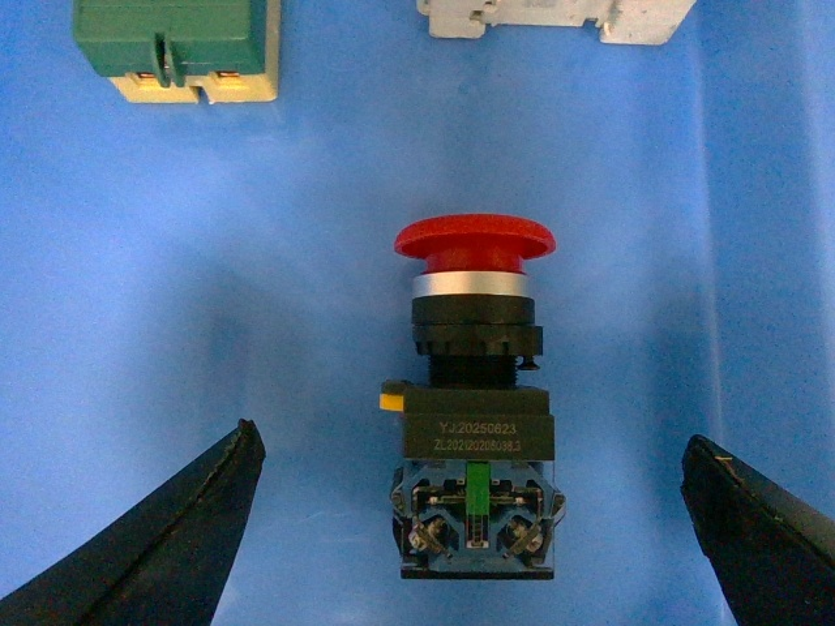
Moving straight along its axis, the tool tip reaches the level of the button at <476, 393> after 0.8 centimeters.
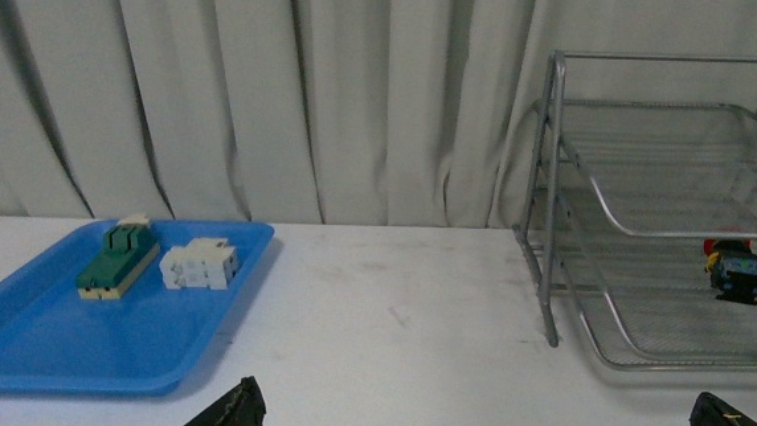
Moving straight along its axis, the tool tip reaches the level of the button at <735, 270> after 30.3 centimeters.
